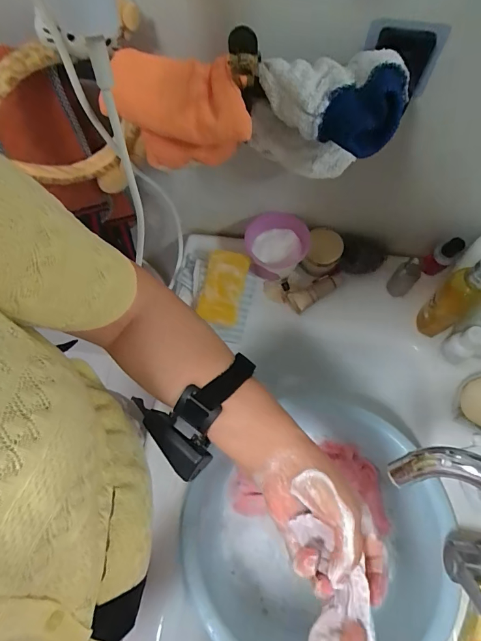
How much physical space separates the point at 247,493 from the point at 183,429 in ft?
0.771

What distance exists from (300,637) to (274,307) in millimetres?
430

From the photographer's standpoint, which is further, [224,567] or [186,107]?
[224,567]

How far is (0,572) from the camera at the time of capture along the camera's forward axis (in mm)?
207

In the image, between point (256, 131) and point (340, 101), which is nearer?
point (340, 101)

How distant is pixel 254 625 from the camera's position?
0.496m

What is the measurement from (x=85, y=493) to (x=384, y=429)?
1.298 ft

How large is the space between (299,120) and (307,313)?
1.035 ft

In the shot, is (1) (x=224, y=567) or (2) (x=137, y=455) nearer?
(2) (x=137, y=455)

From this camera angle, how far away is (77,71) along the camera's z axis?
33.8 centimetres

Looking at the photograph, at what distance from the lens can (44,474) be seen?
224 mm

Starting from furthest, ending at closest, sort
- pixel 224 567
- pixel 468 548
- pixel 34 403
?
1. pixel 224 567
2. pixel 468 548
3. pixel 34 403

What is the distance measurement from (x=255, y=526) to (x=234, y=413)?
0.309 m

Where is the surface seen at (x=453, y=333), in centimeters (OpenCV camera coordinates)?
(28.6, 1.8, 52.6)

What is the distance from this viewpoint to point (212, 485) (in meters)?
0.529

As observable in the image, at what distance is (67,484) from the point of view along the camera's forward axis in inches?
9.39

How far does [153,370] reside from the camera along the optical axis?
33.7cm

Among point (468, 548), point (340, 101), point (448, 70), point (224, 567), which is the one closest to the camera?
point (340, 101)

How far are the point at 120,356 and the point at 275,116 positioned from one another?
0.824 feet

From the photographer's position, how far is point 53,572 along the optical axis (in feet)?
0.820

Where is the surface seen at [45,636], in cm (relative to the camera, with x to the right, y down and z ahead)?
(-12.9, 20.9, 25.9)

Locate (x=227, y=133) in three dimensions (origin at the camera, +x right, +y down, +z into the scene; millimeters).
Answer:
(-11, -155, 324)

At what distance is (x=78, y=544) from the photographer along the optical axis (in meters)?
0.261
